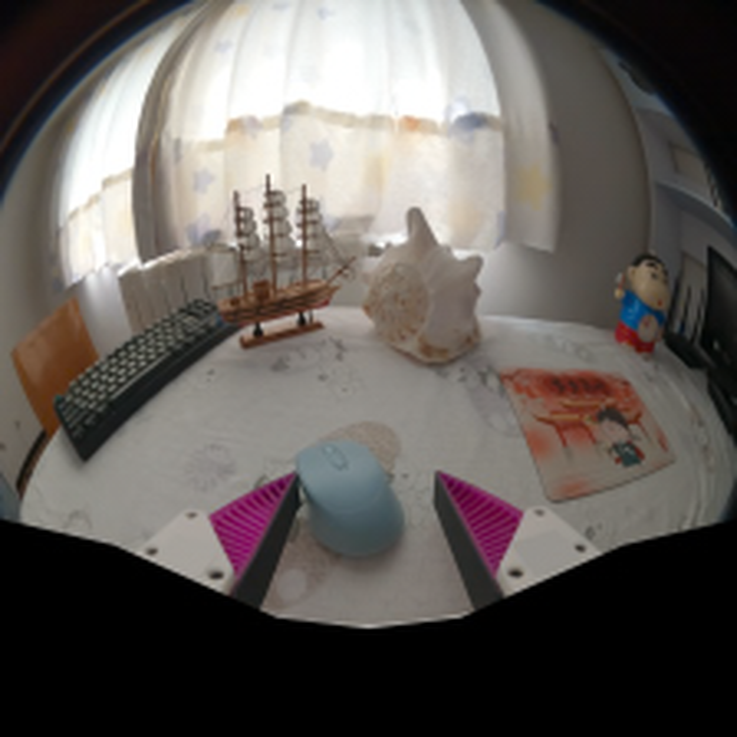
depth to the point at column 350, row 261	0.430 metres
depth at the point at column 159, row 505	0.168 metres
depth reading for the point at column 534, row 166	0.454 metres
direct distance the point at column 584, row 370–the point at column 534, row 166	0.488 metres
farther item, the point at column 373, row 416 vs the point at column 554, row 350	the point at column 554, row 350
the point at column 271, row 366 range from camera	0.350 metres
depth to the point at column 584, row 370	0.350 metres
